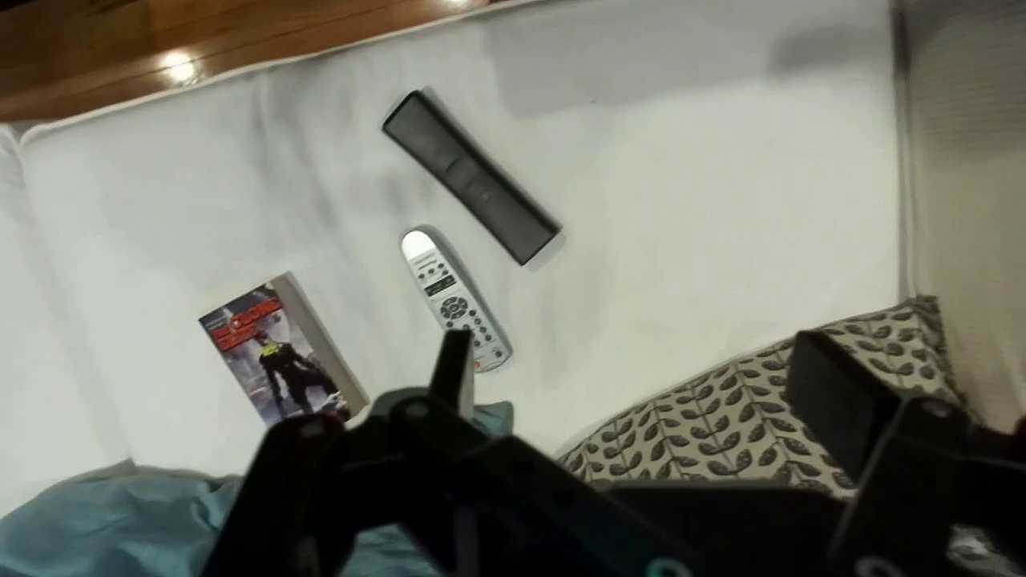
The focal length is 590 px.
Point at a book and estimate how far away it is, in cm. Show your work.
Location: (268, 337)
Endpoints: (241, 388), (325, 336)
Span in pixels = √((325 - 241)² + (388 - 336)²) = 99 px
Real span ≈ 11.4 cm
Distance = focal length × real span / span in pixels = 590 × 11.4 / 99 = 67.9 cm
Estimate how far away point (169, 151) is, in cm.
62.5
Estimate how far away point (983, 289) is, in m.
0.49
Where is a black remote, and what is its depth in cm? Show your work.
Location: (418, 127)
Endpoints: (397, 106), (541, 247)
Span in pixels = √((541 - 397)² + (247 - 106)²) = 202 px
Real span ≈ 19.1 cm
Distance = focal length × real span / span in pixels = 590 × 19.1 / 202 = 55.8 cm
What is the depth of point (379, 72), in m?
0.57
